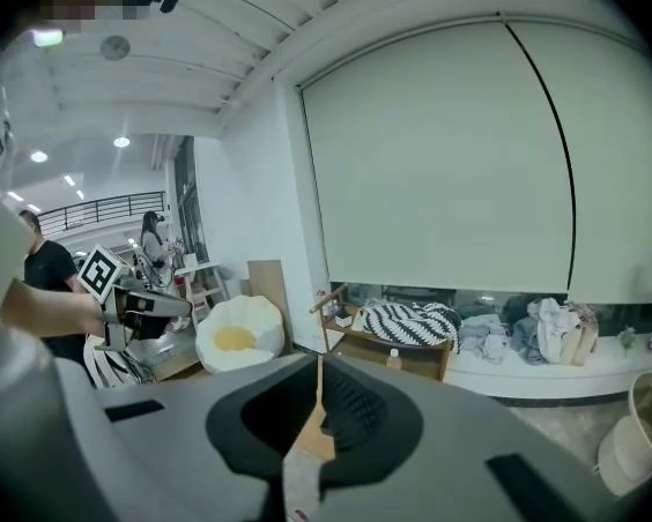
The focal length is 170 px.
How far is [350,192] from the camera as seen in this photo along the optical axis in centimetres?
125.2

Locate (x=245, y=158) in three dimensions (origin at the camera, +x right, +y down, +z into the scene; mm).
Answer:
(-827, -1075, 1599)

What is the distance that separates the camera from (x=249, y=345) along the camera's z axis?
1464 mm

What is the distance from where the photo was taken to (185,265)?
1991 millimetres

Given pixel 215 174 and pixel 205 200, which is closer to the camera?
pixel 215 174

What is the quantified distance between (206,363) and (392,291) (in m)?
1.93

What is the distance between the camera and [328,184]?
1346 millimetres

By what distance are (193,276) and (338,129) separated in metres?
2.28

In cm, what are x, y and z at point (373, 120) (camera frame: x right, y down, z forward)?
(33.0, -96.9, 101.5)

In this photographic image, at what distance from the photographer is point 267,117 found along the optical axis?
1295 mm

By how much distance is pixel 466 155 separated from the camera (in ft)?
2.50

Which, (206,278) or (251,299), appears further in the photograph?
(206,278)

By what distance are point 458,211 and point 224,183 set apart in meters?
2.42

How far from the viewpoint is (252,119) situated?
1419mm

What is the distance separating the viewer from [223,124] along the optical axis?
168.3cm

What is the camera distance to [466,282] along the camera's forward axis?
90.4 cm

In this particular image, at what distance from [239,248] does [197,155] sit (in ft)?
7.19

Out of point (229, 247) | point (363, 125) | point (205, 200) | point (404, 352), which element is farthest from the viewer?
point (205, 200)

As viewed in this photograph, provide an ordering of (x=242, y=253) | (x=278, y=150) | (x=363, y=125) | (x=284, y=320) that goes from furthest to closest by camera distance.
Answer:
(x=242, y=253)
(x=284, y=320)
(x=278, y=150)
(x=363, y=125)

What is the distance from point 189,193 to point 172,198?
1855mm

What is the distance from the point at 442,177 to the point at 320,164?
35.82 inches

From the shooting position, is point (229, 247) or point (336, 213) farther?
point (229, 247)

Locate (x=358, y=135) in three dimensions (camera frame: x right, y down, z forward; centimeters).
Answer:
(23.6, -89.8, 110.4)
